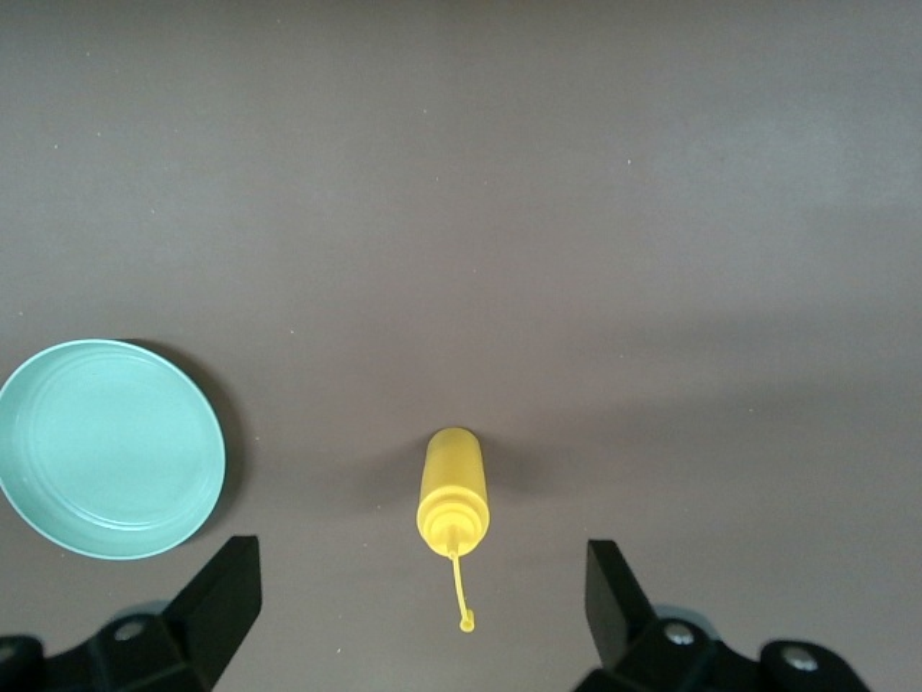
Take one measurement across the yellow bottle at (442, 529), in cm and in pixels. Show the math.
Physical span ≈ 4.5 cm
Endpoints: (418, 529), (487, 529)
Span in the image = 487 - 418 = 69 px
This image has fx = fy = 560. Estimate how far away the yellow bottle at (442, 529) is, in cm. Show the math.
Depth = focal length × physical span / span in the image = 560 × 4.5 / 69 = 36.5 cm
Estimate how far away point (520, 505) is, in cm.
51.5
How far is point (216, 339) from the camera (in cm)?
48.4
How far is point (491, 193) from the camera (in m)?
0.47
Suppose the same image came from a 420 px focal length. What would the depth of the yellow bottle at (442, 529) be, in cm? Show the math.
Depth = focal length × physical span / span in the image = 420 × 4.5 / 69 = 27.4 cm
